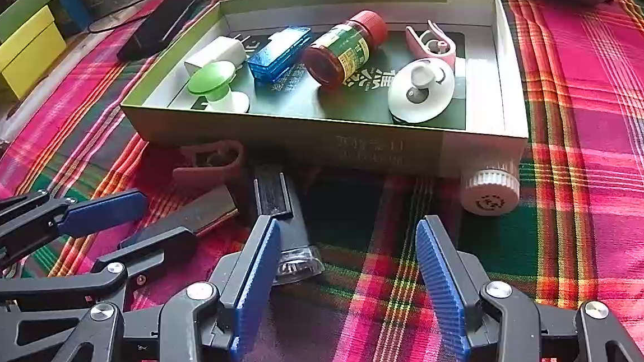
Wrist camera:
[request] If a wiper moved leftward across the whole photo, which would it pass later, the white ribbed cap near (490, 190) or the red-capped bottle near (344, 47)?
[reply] the red-capped bottle
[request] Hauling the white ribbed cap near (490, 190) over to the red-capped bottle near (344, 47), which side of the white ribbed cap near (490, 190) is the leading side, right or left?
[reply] left
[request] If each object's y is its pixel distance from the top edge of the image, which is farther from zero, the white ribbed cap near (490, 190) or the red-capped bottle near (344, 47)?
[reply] the white ribbed cap
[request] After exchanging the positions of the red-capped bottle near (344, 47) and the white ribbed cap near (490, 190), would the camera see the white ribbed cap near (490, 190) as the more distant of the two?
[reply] yes
